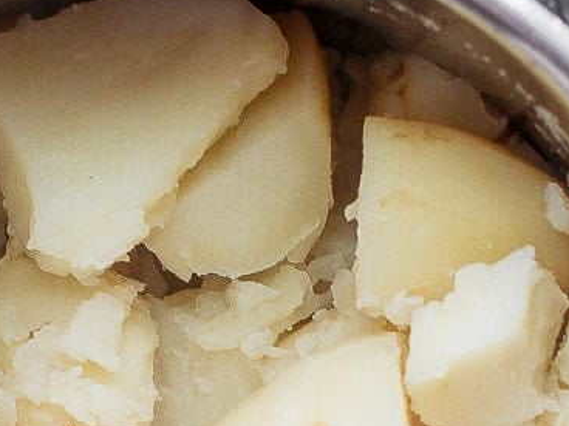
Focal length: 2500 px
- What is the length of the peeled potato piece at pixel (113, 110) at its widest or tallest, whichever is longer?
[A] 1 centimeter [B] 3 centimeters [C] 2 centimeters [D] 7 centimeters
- D
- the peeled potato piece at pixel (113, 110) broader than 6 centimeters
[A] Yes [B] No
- B
